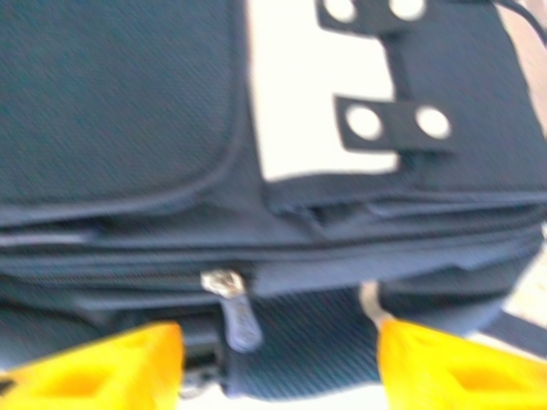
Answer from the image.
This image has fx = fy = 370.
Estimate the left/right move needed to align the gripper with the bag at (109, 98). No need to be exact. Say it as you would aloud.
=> Left by six centimetres.
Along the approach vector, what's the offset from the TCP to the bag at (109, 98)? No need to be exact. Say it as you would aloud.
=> Six centimetres.
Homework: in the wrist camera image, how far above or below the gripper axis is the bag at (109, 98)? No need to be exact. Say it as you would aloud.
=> Up by five centimetres.
